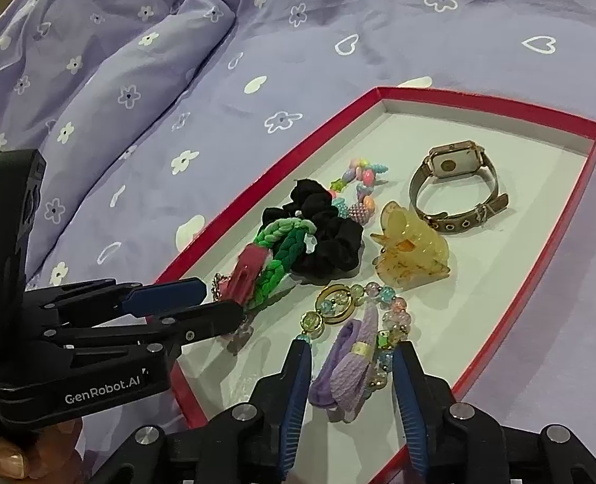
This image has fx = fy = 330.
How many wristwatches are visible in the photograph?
There is one wristwatch visible.
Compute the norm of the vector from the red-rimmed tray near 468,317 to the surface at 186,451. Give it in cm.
13.1 centimeters
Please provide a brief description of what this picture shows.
The picture shows black gripper parts near a shallow white container with a red rim, which holds hair accessories, beaded bracelets and a watch on a patterned purple fabric.
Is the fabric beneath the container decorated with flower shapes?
Yes, it is.
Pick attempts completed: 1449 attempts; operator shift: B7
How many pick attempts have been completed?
A total of 1449 pick attempts have been completed.
